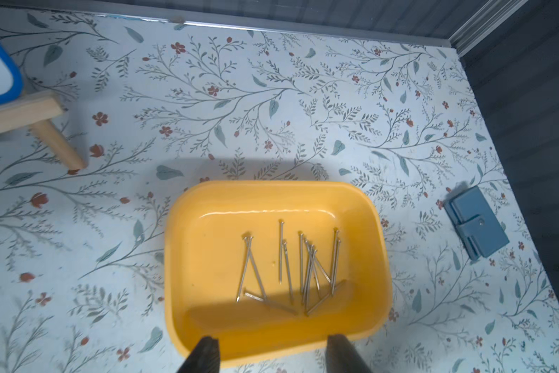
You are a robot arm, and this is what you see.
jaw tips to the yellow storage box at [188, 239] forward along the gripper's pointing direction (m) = 0.176
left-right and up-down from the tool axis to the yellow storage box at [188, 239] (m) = left by 0.096, down by 0.067
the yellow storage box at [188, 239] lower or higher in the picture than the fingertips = higher
